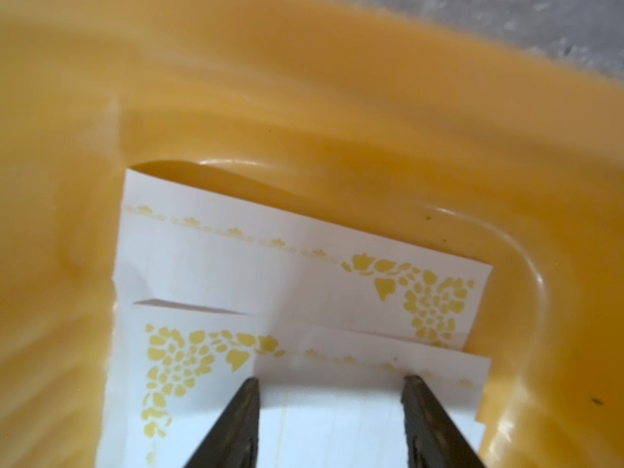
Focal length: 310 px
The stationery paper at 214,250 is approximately 28 mm in width.
